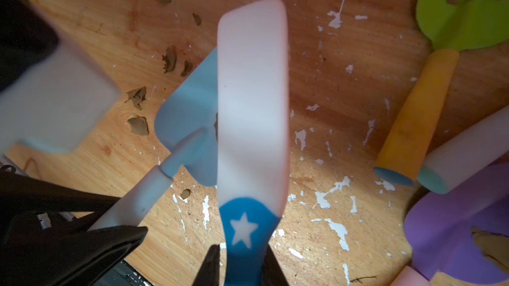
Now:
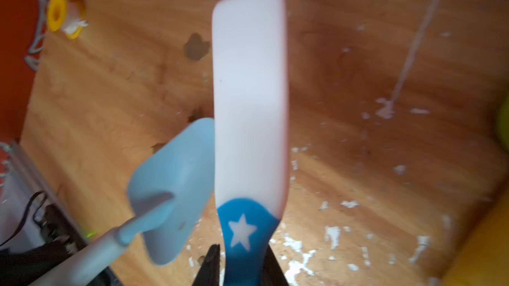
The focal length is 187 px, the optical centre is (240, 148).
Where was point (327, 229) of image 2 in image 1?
[296, 134]
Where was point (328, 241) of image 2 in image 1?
[298, 145]
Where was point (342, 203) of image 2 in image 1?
[307, 108]
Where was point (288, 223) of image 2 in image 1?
hidden
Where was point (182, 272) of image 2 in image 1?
[166, 210]
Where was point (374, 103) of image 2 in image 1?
[326, 16]
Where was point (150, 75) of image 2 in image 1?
[121, 24]
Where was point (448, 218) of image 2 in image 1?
[387, 100]
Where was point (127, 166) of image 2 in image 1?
[102, 120]
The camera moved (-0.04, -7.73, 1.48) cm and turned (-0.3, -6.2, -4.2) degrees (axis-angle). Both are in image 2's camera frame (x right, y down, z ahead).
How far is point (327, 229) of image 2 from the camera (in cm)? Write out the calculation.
Match in image 1: (296, 134)
Lens distortion: small
Corrected for the turn = (296, 134) rotated by (0.3, 6.2, 4.2) degrees = (320, 138)
Shift in y = 138 - 229 = -91 px
Pixels from centre = 138 - 148 = -10 px
Depth = (focal length · move down - pixels from centre · move ahead) / shift = (187 · (-7.73) - (-10) · 1.48) / (-91) = (-1445.51 - (-14.8)) / (-91) = -1430.71 / (-91) = 15.7 cm
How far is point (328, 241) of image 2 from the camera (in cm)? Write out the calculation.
Match in image 1: (298, 145)
Lens distortion: small, but non-square pixels can throw off triangulation
Depth by eye ≈ 16.6 cm
